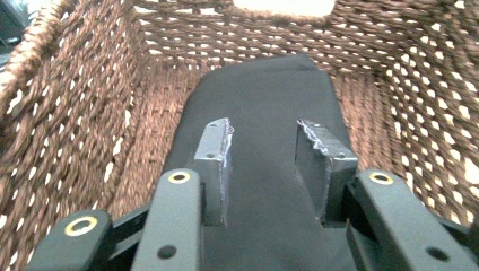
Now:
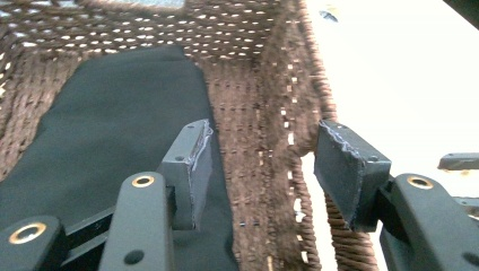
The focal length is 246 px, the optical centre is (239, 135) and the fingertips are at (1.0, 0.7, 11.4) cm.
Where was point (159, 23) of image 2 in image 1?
[293, 31]
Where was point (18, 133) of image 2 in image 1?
[147, 142]
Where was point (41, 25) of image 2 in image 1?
[174, 33]
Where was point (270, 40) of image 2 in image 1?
[410, 52]
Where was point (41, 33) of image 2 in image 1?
[170, 40]
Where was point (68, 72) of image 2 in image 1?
[188, 81]
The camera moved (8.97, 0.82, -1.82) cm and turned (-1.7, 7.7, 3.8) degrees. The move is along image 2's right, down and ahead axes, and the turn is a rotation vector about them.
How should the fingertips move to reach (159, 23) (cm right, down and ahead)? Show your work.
Match in image 1: (293, 31)
Lens distortion: small
With the camera's turn undone = (293, 31) rotated by (1.7, -7.7, -3.8) degrees = (252, 22)
Parallax in x = 252 - 159 = 93 px
Pixels from centre = 252 - 239 = 13 px
Depth = (focal length * move right - pixels from centre * move ahead) / parallax = (246 * 8.97 - 13 * (-1.82)) / 93 = (2206.62 - (-23.66)) / 93 = 2230.28 / 93 = 24.0 cm
Right of the camera: about -7.8 cm
Down from the camera: about -11.1 cm
Offset = (right, down, depth) - fingertips = (-7.8, -11.1, 24.0) - (1.0, 0.7, 11.4) = (-8.8, -11.8, 12.6) cm
Between the fingers? no
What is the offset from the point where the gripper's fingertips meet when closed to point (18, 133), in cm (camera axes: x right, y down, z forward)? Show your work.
Match in image 1: (147, 142)
Lens distortion: small
With the camera's turn undone = (147, 142) rotated by (1.7, -7.7, -3.8) degrees = (108, 143)
Parallax in x = 108 - 18 = 90 px
Pixels from centre = 108 - 239 = -131 px
Depth = (focal length * move right - pixels from centre * move ahead) / parallax = (246 * 8.97 - (-131) * (-1.82)) / 90 = (2206.62 - 238.42) / 90 = 1968.2 / 90 = 21.9 cm
Right of the camera: about -19.9 cm
Down from the camera: about -0.2 cm
Offset = (right, down, depth) - fingertips = (-19.9, -0.2, 21.9) - (1.0, 0.7, 11.4) = (-20.9, -0.9, 10.5) cm
Between the fingers? no
